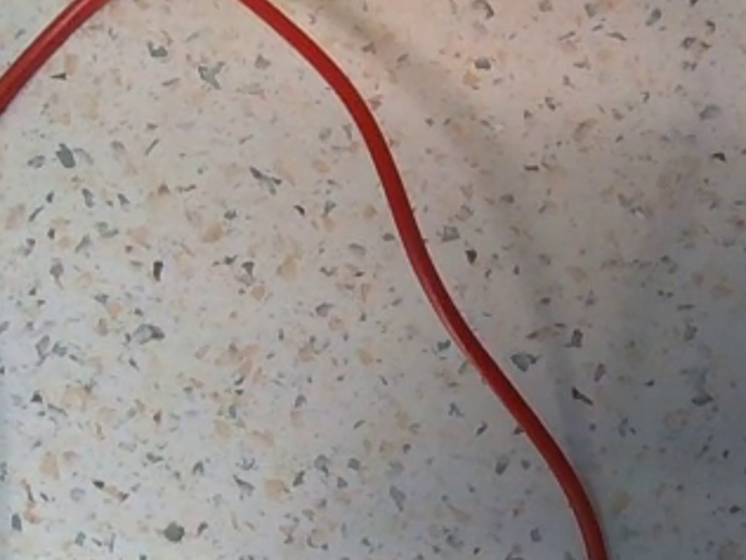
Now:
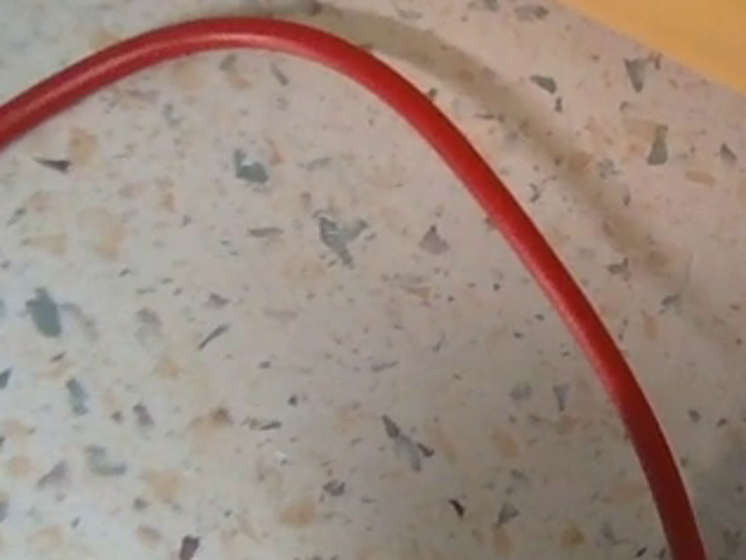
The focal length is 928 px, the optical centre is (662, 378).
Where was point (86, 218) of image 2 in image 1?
[78, 100]
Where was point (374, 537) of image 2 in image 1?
[256, 237]
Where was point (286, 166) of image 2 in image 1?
[175, 43]
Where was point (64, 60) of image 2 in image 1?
[55, 20]
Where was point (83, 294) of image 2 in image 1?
[83, 140]
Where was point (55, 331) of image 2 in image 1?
[72, 164]
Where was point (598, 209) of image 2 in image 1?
[349, 17]
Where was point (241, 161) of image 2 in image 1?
[152, 47]
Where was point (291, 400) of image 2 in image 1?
[198, 170]
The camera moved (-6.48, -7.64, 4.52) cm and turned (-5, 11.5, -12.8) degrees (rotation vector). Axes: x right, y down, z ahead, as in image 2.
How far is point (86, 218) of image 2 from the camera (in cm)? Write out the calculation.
Same point in image 1: (78, 100)
Lens distortion: too large to triangulate
Estimated depth ≈ 9.8 cm
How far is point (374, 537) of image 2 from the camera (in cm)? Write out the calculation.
Same point in image 1: (256, 237)
Lens distortion: small
Corrected for the turn = (256, 237) rotated by (5, -11.5, 12.8) degrees = (57, 9)
Shift in y = 9 - 537 = -528 px
Pixels from centre = 9 - 378 = -369 px
Depth = (focal length · move down - pixels from centre · move ahead) / shift = (928 · (-7.64) - (-369) · 4.52) / (-528) = (-7089.92 - (-1667.88)) / (-528) = -5422.04 / (-528) = 10.3 cm
